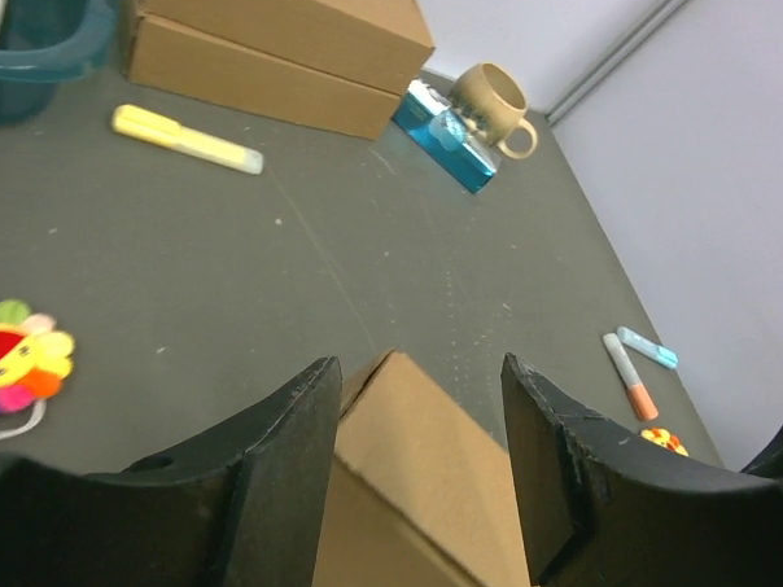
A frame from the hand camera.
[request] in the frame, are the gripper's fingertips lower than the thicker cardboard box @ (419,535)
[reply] no
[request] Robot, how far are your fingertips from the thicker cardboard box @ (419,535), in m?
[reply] 0.068
